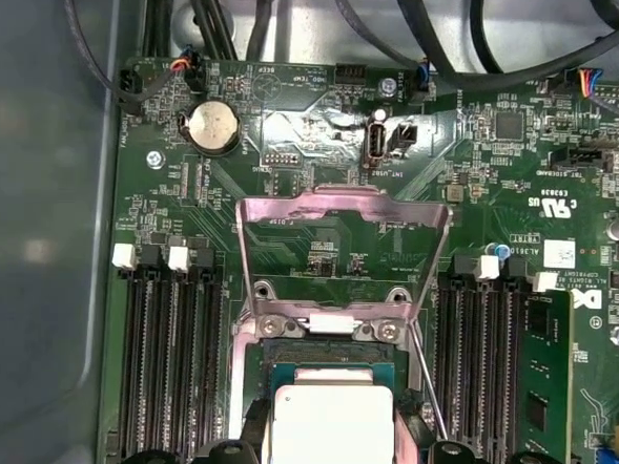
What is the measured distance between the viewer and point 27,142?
12.0 centimetres

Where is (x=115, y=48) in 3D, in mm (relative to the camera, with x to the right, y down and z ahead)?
(-79, -74, 169)

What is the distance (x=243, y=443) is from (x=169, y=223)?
9.6cm

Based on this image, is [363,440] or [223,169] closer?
[363,440]

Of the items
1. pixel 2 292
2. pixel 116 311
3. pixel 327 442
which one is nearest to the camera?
pixel 2 292

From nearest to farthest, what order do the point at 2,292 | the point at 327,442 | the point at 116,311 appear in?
the point at 2,292, the point at 327,442, the point at 116,311

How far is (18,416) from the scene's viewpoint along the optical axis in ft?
0.40

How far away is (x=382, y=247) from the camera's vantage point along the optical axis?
171 mm

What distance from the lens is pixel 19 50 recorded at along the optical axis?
4.52 inches

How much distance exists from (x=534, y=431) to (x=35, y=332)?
17.5 centimetres

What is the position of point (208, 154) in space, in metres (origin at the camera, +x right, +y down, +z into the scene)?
(-0.041, -0.032, 0.172)

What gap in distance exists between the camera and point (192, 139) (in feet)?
0.55

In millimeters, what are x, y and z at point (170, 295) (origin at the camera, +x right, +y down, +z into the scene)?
(-55, 25, 165)

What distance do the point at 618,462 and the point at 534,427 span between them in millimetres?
39

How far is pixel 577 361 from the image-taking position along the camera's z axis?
6.64 inches

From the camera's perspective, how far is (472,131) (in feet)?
0.57

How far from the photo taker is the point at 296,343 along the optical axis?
158mm

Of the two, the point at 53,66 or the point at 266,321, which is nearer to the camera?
the point at 53,66

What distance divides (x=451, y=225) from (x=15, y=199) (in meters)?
0.15

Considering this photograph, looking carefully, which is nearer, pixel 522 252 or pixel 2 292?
pixel 2 292

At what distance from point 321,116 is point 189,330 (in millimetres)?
103

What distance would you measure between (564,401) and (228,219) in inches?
5.42

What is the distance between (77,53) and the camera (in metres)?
0.14
